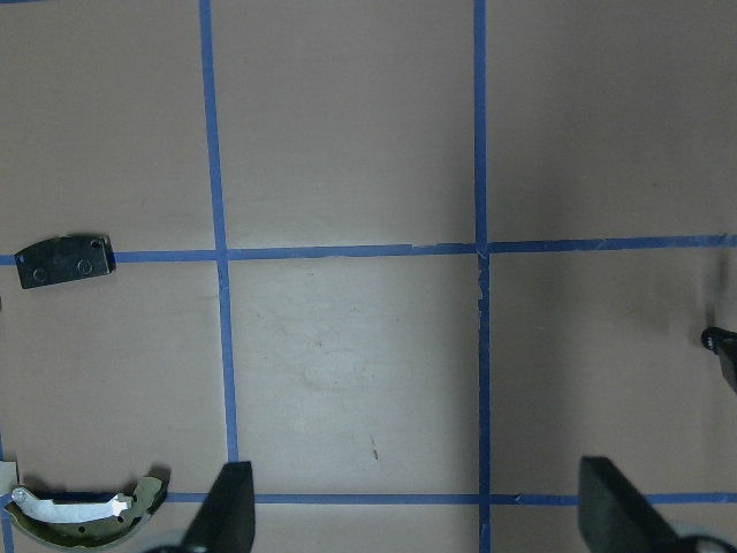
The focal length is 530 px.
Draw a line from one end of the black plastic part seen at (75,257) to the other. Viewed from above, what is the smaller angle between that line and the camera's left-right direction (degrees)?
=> 10
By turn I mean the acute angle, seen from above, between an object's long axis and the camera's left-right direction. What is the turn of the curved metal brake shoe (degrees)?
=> 6
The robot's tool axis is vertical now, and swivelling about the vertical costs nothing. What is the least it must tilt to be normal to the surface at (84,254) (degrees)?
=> 3
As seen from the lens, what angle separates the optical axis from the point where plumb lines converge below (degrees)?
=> 7
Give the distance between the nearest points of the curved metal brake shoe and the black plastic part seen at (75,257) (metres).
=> 0.191
